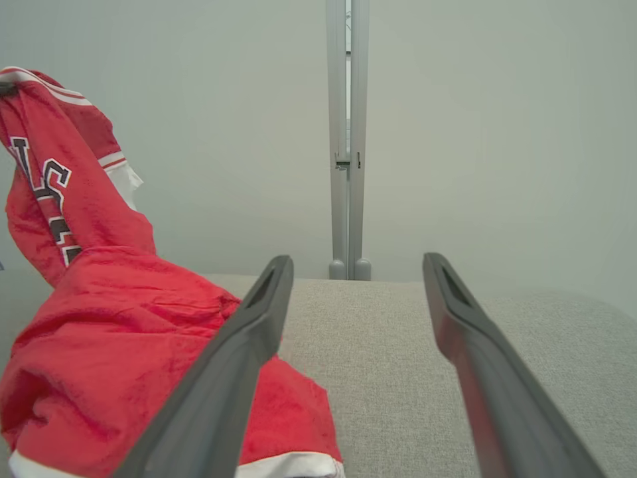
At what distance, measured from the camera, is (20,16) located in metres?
0.63

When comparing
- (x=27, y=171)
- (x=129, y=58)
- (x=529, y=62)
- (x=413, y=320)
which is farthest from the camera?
(x=129, y=58)

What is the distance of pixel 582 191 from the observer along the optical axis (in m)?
0.62

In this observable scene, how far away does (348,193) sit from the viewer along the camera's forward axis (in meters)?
0.70

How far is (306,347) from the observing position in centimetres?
33.6

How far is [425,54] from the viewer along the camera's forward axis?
0.57 meters

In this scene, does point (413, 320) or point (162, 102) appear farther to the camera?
point (162, 102)

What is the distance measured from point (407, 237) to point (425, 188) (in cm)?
11.6

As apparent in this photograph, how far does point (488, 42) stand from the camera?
1.791 feet

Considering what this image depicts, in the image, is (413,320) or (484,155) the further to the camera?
(484,155)

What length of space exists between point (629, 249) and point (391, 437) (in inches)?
29.77

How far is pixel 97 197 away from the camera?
0.31 m

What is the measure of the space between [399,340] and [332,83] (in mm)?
487

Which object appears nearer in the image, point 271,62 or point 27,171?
point 27,171

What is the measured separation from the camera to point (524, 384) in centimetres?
6.1

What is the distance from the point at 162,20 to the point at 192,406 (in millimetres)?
739

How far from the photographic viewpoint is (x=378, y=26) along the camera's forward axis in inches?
22.26

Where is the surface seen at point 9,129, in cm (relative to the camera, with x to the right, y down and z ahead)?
(-26.9, -9.5, 29.5)

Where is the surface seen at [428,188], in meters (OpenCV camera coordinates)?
(0.231, -0.106, 0.668)

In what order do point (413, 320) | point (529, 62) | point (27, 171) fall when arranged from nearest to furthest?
point (27, 171) < point (413, 320) < point (529, 62)

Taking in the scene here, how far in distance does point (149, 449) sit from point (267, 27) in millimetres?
678

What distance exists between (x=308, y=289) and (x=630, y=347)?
383 mm

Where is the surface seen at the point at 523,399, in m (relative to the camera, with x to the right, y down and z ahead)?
(0.039, 0.031, 0.059)
